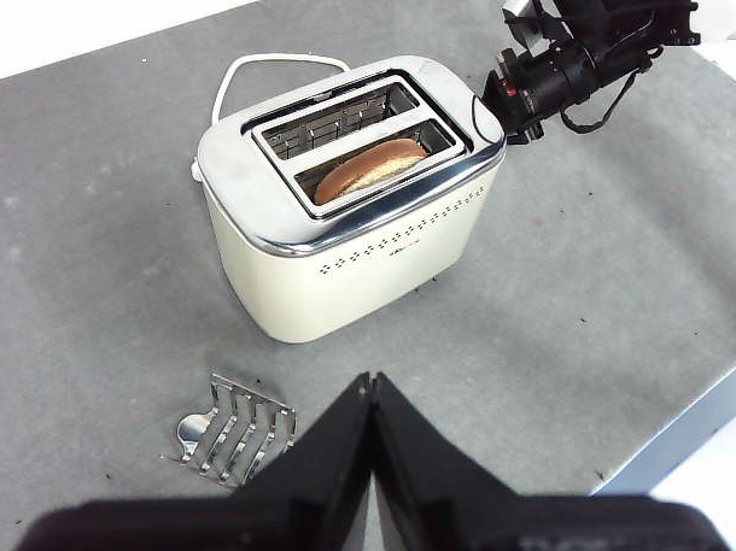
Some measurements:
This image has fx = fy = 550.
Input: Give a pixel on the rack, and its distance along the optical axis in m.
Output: x=235, y=431, 0.50 m
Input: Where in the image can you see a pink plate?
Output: This image doesn't seem to have a pink plate in it.
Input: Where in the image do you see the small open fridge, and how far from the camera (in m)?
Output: This photo doesn't show any small open fridge.
